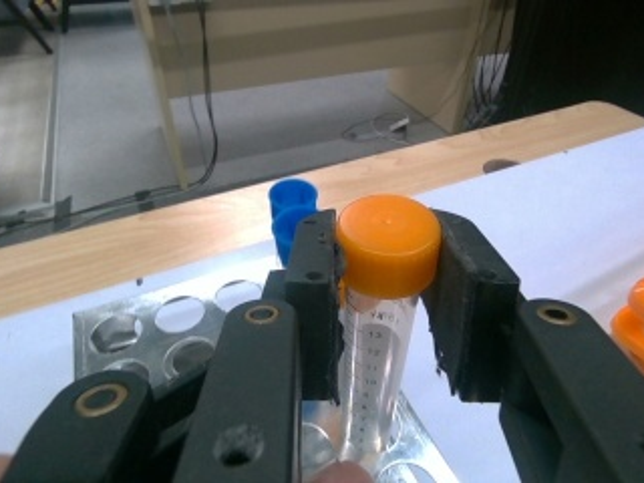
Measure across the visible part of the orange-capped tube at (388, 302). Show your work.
Actual size ~ 6.5 cm
Edge pixels: (388, 196), (388, 435)
Size in pixels = 435 - 196 = 239 px
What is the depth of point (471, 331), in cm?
7.9
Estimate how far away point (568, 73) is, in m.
1.289
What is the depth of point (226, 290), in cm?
18.0
